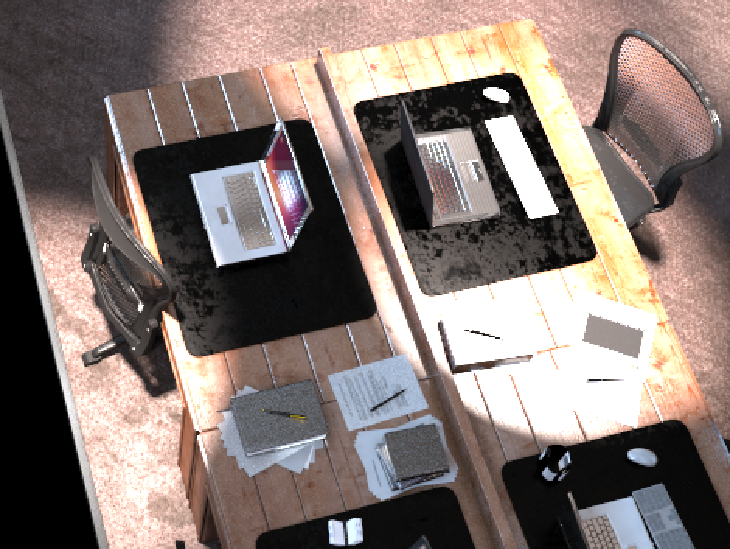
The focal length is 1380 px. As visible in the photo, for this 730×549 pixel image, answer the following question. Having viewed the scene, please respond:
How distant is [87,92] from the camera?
5.93 m

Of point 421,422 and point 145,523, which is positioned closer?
point 421,422

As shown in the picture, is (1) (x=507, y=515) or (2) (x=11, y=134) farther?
(2) (x=11, y=134)

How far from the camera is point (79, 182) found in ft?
18.8

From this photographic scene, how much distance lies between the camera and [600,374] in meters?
4.84

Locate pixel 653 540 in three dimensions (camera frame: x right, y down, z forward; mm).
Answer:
(938, 869, 4587)

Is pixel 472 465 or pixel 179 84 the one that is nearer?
pixel 472 465

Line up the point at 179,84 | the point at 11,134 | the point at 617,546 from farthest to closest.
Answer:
the point at 11,134
the point at 179,84
the point at 617,546

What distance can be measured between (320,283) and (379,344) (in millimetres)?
300

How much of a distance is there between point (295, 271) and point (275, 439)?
65 centimetres

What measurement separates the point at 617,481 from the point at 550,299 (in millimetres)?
690

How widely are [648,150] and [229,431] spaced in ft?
6.78

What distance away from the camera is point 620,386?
4828 millimetres

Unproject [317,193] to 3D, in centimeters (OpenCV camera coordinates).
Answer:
(-17, -29, 500)

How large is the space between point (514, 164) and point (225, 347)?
4.33 ft

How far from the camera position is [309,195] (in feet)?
16.4

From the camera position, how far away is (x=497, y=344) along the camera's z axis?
4778mm

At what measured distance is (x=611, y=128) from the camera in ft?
18.5

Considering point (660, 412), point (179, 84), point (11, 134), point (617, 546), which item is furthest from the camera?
point (11, 134)

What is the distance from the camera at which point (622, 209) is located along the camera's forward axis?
5.50m

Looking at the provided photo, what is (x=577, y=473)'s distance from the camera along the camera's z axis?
4655 millimetres

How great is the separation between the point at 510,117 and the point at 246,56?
1436 millimetres

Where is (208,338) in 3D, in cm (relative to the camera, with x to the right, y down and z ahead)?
(-53, 22, 467)
